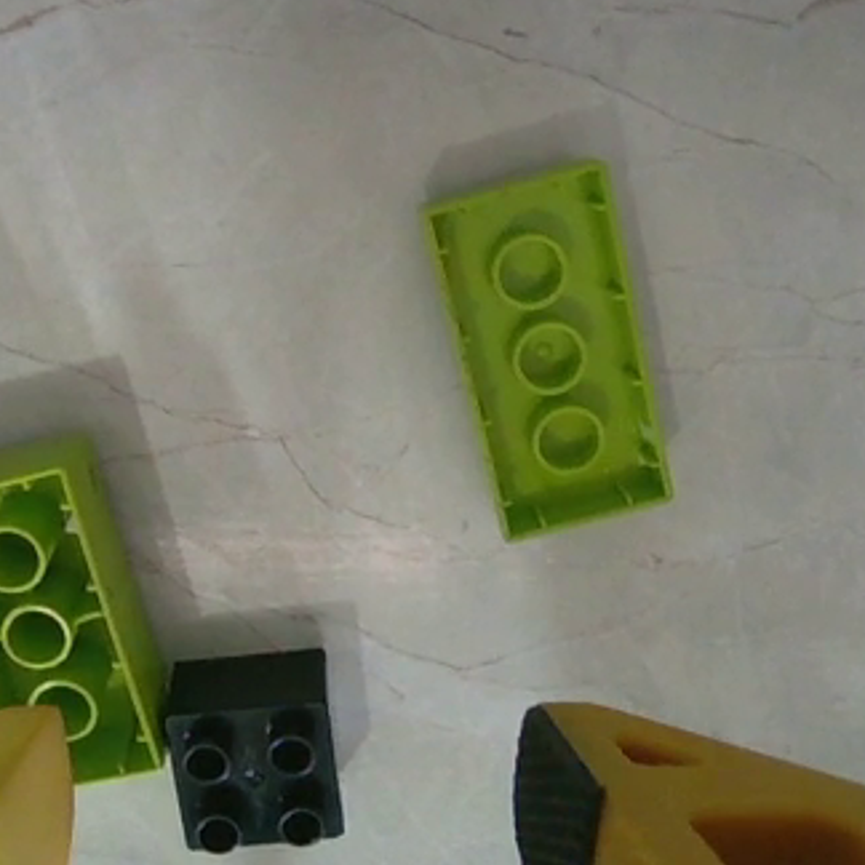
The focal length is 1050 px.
After mirroring the image left-to-right, would the four-holed black brick at <246, 716> sit to the right or left of the lime-green brick at <9, 529>?
a. right b. left
b
In a horizontally flipped copy of this photo, is the lime-green brick at <9, 529> to the right or left of the four-holed black brick at <246, 716>?
a. left b. right
b
